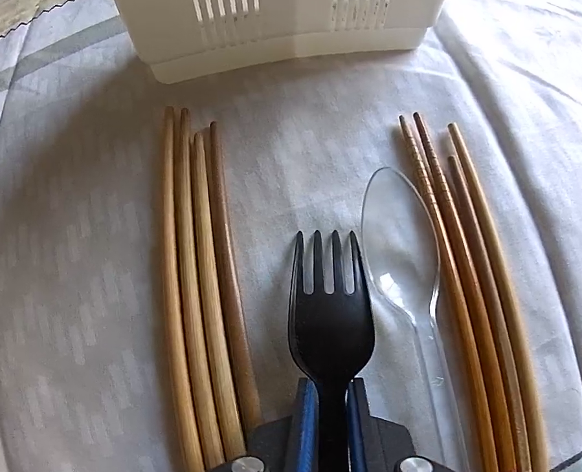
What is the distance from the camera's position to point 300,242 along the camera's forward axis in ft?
0.454

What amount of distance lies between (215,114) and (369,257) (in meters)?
0.088

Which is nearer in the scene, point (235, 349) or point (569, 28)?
point (235, 349)

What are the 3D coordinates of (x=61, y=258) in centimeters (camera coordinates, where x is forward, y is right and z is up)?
(14.3, -9.3, -0.6)

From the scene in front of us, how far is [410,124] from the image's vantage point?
0.522 ft

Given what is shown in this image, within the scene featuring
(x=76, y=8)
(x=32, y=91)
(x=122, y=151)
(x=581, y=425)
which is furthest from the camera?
(x=76, y=8)

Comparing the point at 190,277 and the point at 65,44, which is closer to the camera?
the point at 190,277

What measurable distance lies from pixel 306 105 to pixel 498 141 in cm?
8.5

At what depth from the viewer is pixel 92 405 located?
0.402ft

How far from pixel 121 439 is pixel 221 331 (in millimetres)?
55

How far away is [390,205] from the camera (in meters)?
0.145

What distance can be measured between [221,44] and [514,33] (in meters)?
0.164

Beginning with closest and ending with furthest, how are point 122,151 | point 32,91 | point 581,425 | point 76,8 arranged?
point 581,425 < point 122,151 < point 32,91 < point 76,8

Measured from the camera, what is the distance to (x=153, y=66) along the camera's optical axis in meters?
0.159

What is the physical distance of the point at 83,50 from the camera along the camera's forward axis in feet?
0.618

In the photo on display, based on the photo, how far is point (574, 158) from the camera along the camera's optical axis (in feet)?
0.504

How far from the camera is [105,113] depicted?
168 millimetres

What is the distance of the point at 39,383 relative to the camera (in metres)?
0.125

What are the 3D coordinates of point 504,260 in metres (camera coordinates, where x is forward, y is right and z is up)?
(0.133, 0.079, -0.007)

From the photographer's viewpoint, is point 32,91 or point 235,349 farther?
point 32,91

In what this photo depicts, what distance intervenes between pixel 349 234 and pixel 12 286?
5.57 inches

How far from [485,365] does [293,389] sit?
0.067 m

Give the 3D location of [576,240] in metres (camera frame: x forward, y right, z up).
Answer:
(0.138, 0.120, 0.003)
